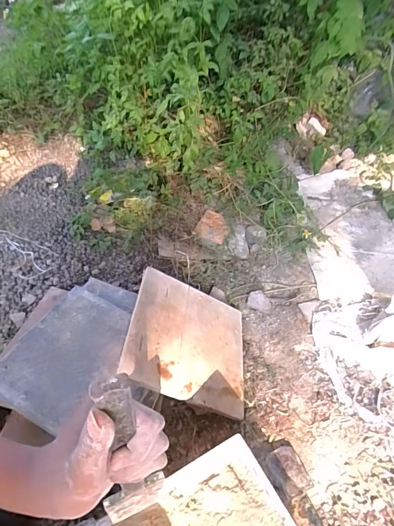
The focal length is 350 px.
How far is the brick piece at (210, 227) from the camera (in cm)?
97.3
